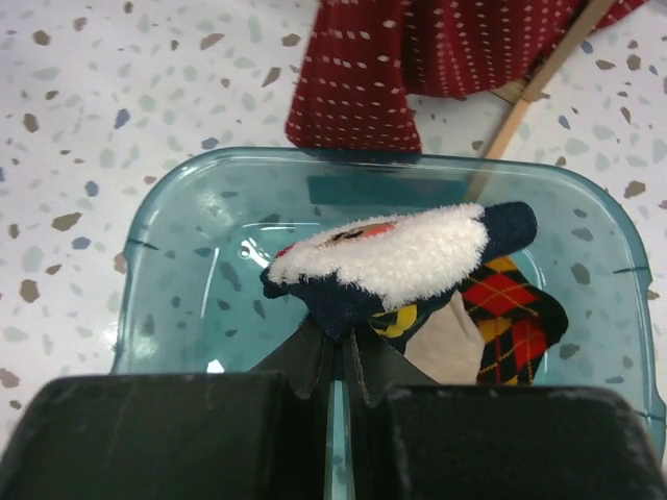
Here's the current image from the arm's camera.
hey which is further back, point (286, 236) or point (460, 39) point (286, 236)
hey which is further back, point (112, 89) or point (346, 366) point (112, 89)
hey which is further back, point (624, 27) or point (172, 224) point (624, 27)
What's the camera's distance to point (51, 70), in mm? 396
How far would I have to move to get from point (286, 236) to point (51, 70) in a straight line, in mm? 288
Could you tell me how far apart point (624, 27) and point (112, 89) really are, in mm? 526
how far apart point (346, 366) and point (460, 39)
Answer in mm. 246
